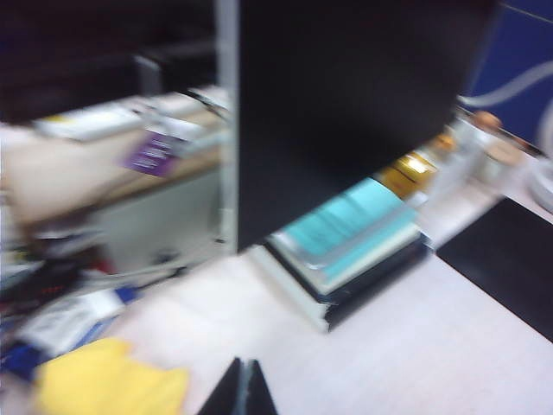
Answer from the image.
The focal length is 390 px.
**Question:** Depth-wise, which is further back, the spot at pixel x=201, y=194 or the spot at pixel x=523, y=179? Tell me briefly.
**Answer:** The spot at pixel x=523, y=179.

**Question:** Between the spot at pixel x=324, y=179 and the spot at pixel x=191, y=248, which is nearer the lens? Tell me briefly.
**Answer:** The spot at pixel x=324, y=179, I think.

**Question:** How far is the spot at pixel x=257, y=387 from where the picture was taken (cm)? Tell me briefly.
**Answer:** Somewhere near 9.0 cm.

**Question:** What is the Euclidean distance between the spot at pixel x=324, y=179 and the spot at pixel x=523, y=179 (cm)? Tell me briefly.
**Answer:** 74.7 cm

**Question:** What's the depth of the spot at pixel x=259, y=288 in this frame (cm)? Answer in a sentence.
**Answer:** The camera is 69.5 cm from the spot at pixel x=259, y=288.

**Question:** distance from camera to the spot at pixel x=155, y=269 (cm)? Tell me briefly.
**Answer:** Estimated at 66.0 cm.

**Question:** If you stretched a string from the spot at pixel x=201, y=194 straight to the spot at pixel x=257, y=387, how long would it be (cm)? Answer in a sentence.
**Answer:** I'd say 59.9 cm.

